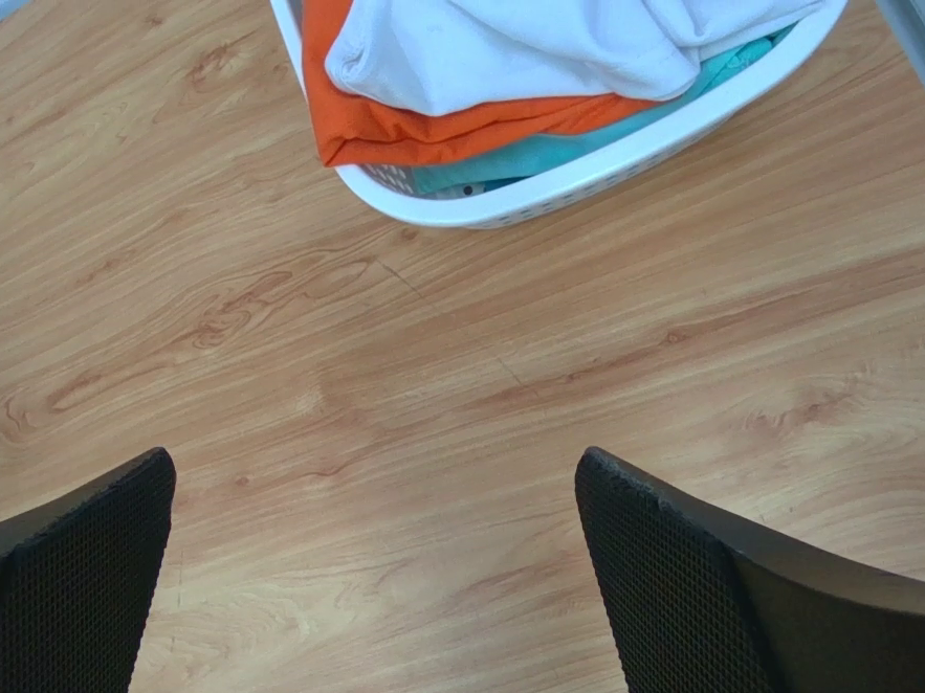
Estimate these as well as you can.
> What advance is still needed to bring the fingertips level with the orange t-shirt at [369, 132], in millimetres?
205 millimeters.
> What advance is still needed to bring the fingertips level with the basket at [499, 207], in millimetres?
162 millimeters.
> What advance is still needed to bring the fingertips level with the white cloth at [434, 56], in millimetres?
213 millimeters.
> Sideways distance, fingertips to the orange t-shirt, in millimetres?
5 millimeters left.
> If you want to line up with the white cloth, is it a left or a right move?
Right.
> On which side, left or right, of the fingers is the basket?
Right.
